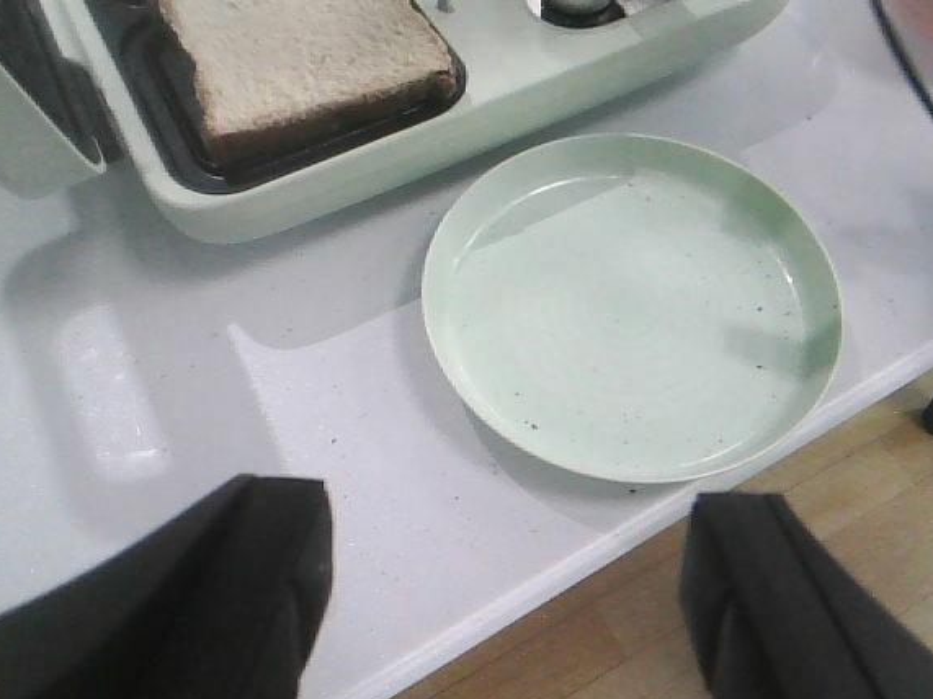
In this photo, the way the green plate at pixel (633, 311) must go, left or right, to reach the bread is left.
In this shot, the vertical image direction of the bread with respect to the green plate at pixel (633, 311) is up.
